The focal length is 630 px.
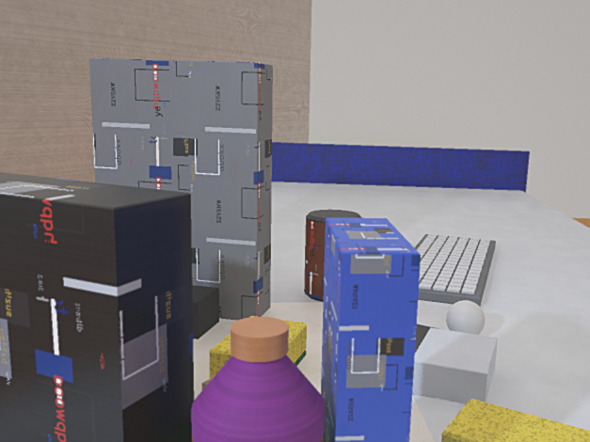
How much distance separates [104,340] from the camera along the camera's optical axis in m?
0.33

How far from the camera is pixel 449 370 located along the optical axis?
0.54 meters

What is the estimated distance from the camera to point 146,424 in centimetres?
34.8

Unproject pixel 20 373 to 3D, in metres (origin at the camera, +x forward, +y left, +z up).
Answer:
(0.361, 0.153, -0.085)

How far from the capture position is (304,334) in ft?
2.05

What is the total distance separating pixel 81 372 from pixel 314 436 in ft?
0.42

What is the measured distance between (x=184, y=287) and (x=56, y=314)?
68 mm

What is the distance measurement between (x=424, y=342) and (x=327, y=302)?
0.24m

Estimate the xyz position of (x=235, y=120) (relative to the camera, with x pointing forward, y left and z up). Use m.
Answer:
(0.692, 0.064, 0.109)

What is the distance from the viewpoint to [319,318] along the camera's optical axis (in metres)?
0.74

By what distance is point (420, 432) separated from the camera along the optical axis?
0.49 metres

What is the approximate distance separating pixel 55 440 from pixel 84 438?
0.02 meters

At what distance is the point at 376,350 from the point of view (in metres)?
0.32

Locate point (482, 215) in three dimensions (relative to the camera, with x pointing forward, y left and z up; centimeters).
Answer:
(142.9, -43.6, 1.2)

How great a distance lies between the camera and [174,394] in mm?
368

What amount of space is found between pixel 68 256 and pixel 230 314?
0.42 metres

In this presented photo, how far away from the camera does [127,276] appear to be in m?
0.32
